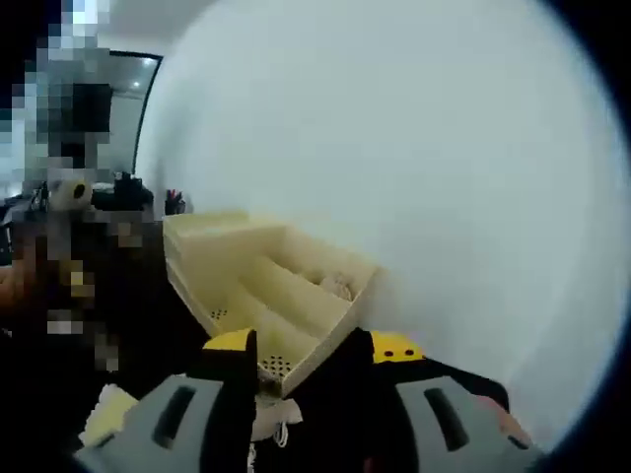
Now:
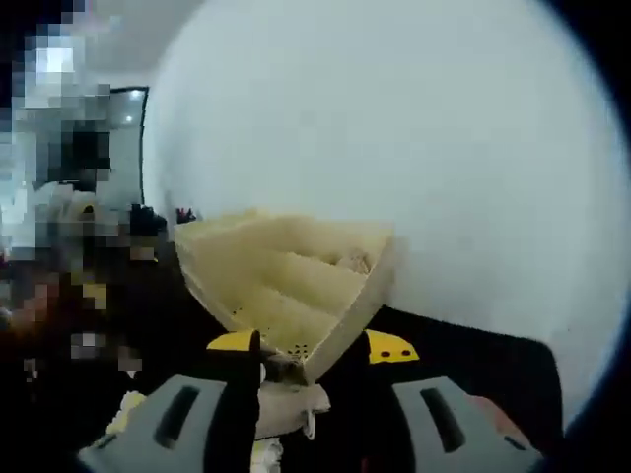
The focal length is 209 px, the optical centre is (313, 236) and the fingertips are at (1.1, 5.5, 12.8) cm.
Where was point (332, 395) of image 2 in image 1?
[303, 410]
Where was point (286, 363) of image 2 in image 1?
[269, 378]
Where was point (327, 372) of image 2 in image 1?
[295, 389]
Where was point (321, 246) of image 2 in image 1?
[306, 262]
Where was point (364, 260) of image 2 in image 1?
[348, 286]
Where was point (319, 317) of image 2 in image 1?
[303, 338]
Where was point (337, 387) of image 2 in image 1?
[307, 403]
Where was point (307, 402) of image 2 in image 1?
[282, 414]
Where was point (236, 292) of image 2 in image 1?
[219, 296]
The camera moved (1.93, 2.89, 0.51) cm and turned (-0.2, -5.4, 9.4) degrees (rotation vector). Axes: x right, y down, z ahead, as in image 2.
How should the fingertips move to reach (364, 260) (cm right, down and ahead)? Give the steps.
Match in image 1: (348, 286)
Lens distortion: small
Without the rotation = (348, 286) rotated by (0.2, 5.4, -9.4) degrees = (376, 278)
Shift in y = 278 - 260 = 18 px
Pixels from centre = 278 - 236 = 42 px
Depth = (focal length * move down - pixels from centre * move ahead) / shift = (209 * 2.89 - 42 * 0.51) / 18 = (604.01 - 21.42) / 18 = 582.59 / 18 = 32.4 cm
Right of the camera ≈ 8.1 cm
Down from the camera ≈ 3.9 cm
From the fingertips = (right, down, depth) - fingertips = (8.1, 3.9, 32.4) - (1.1, 5.5, 12.8) = (7.0, -1.6, 19.6) cm
If I closed now, would that point be between the fingertips? no
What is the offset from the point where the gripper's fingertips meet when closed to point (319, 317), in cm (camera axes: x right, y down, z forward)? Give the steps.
Match in image 1: (303, 338)
Lens distortion: too large to triangulate
Estimated depth ≈ 25.7 cm
Right of the camera ≈ 0.8 cm
Down from the camera ≈ 10.6 cm
From the fingertips = (right, down, depth) - fingertips = (0.8, 10.6, 25.7) - (1.1, 5.5, 12.8) = (-0.3, 5.1, 12.9) cm
If I closed now, would that point be between the fingertips? no
